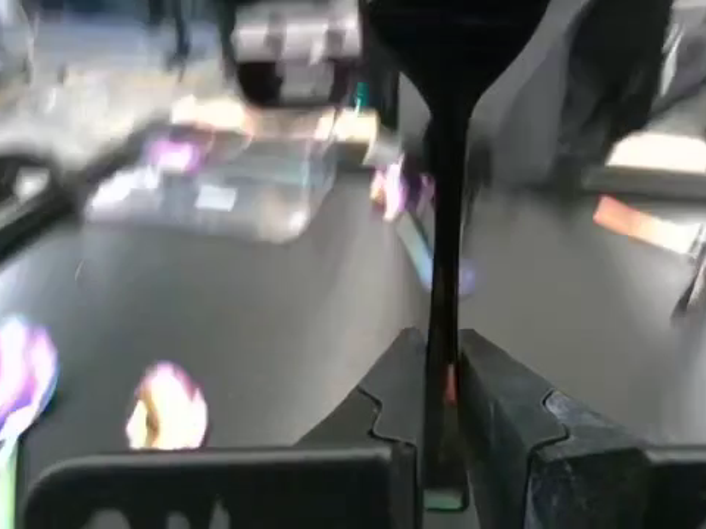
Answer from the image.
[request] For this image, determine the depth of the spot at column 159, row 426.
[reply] 10.0 in
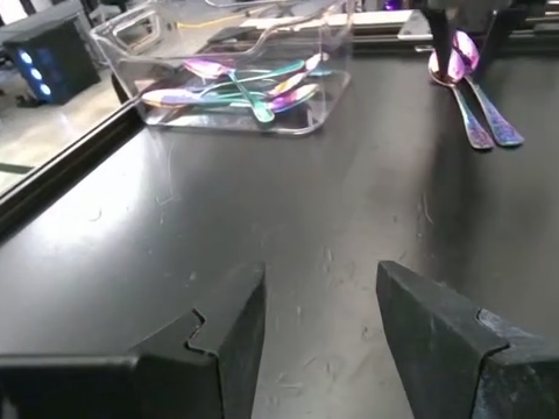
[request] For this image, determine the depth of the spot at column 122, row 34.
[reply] 17.1 in
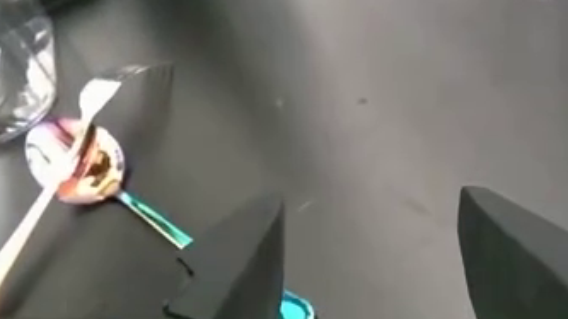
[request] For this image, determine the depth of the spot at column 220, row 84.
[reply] 13.0 in
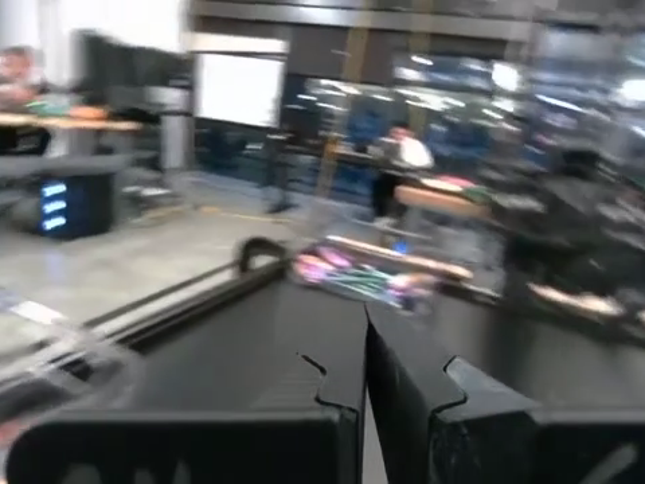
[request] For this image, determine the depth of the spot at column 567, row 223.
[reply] 21.5 in
